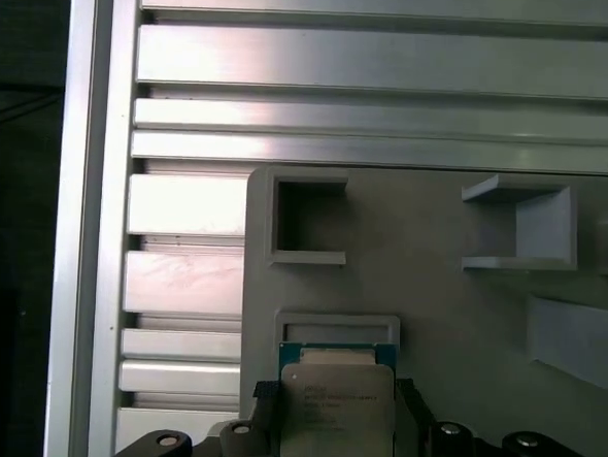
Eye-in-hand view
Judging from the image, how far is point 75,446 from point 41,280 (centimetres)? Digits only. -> 103.2
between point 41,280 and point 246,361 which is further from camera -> point 41,280
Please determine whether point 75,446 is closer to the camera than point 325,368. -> No.
